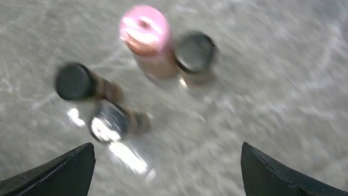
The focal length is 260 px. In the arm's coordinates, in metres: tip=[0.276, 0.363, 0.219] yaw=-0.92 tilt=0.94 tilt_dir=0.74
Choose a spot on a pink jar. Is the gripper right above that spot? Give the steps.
Pink jar: pixel (144, 27)
Going straight down, the gripper lands at: (191, 140)
Error right in the picture ≈ -0.037 m
Error up in the picture ≈ 0.111 m
Picture right, in the arm's axes = (cos(yaw), sin(yaw)) = (cos(-0.92), sin(-0.92)) = (0.606, -0.796)
Picture up, in the arm's axes = (-sin(yaw), cos(yaw)) = (0.796, 0.606)
Move = error right * picture right + error up * picture up = -0.037 * (0.606, -0.796) + 0.111 * (0.796, 0.606) = (0.066, 0.097) m
Target = tip + move = (0.276, 0.363) + (0.066, 0.097) = (0.342, 0.460) m
Distance to move = sqrt(0.066^2 + 0.097^2) = 0.117 m
Lined up (within 0.02 m)? 0.117 >= 0.02, so no
